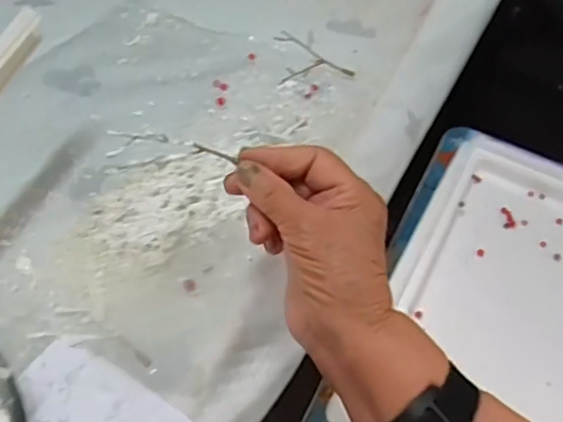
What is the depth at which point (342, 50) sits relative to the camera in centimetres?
62.3

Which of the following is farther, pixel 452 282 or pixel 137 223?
pixel 452 282

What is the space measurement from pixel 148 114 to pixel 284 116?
0.392 ft

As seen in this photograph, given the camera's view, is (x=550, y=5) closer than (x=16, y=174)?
No

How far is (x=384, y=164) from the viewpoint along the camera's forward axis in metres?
0.565

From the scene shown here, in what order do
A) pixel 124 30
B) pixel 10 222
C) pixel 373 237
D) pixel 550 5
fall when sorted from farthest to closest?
pixel 550 5 > pixel 124 30 > pixel 10 222 > pixel 373 237

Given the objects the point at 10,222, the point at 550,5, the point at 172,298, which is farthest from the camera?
the point at 550,5

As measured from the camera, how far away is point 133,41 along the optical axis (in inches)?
23.55

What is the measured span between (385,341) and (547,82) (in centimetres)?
68.2

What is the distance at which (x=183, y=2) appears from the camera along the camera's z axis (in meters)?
0.674

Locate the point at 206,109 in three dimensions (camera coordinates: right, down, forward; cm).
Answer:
(-6.7, -9.1, 53.5)

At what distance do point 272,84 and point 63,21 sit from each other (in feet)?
0.767

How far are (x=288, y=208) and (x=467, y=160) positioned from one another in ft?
1.632

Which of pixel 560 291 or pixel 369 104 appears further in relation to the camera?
pixel 560 291

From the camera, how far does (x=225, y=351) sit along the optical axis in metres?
0.376

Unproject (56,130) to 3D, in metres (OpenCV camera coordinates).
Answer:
(-0.189, -0.068, 0.503)

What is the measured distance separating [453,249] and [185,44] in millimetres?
374

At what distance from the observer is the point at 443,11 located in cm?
69.0

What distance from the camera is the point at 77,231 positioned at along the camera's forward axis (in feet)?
1.393

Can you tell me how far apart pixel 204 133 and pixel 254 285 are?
0.163m

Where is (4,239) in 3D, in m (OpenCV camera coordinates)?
(-0.192, 0.020, 0.415)

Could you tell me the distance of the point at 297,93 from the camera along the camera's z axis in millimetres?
563

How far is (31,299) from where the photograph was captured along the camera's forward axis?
380mm
